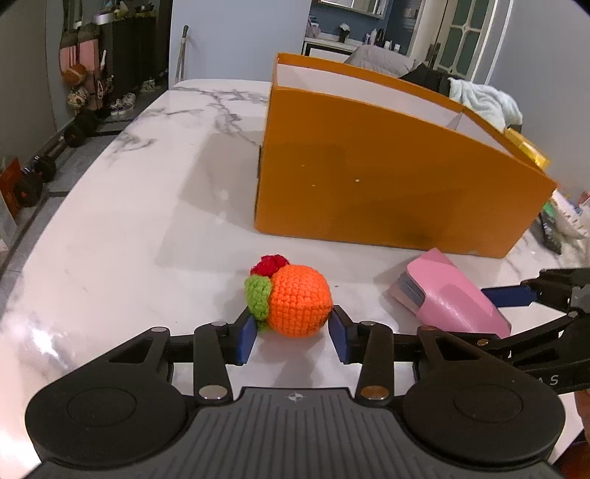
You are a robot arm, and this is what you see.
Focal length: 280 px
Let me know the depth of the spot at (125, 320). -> 13.3 centimeters
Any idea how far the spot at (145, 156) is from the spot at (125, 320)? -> 19.1 centimeters
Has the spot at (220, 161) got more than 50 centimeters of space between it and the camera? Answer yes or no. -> no
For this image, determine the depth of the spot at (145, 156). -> 24.7 centimeters
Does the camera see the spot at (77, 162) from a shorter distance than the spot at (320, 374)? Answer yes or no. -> no
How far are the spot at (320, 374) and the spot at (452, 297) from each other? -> 10.1 centimeters
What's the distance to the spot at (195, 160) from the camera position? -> 25.6 centimeters
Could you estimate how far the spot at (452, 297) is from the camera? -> 15.5 centimeters
